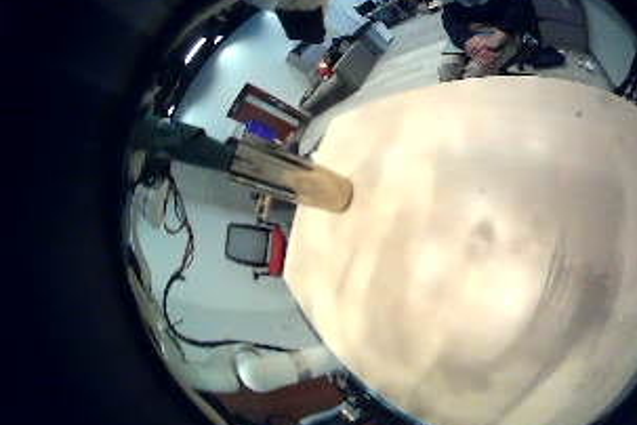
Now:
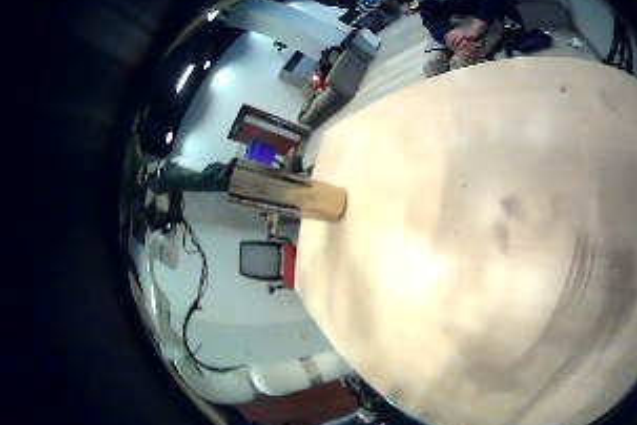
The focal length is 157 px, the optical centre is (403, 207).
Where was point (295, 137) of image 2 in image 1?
[294, 122]
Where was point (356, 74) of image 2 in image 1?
[364, 66]
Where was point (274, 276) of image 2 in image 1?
[260, 262]
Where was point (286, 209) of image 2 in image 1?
[284, 192]
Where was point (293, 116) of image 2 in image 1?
[294, 101]
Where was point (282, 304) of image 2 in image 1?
[266, 291]
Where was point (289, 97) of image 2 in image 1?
[293, 81]
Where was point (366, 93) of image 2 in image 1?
[373, 87]
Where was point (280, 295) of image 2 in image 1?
[265, 282]
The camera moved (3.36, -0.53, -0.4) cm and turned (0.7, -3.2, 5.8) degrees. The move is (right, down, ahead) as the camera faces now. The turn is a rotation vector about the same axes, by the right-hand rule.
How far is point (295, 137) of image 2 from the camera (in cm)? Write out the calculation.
In image 1: (294, 122)
Lens distortion: too large to triangulate
Depth ≈ 347.8 cm
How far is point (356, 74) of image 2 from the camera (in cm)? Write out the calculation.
In image 1: (364, 66)
Lens distortion: too large to triangulate
Depth ≈ 225.8 cm
